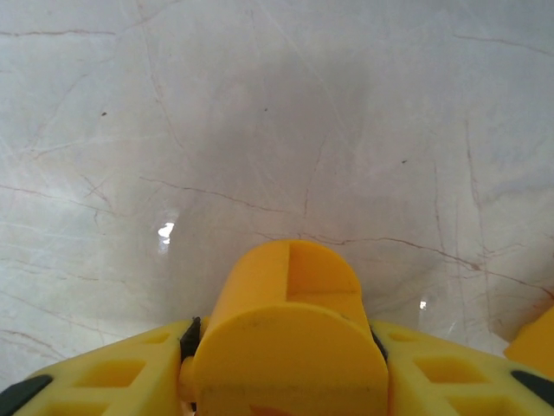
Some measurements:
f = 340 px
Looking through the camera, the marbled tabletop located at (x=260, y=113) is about 8.1 centimeters away.
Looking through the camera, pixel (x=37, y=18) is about 7.9 centimeters away.
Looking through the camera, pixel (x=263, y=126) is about 8.2 centimeters away.
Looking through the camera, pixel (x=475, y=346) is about 9.5 centimeters away.
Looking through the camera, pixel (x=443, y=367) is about 7.0 centimeters away.
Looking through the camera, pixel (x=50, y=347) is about 10.7 centimeters away.
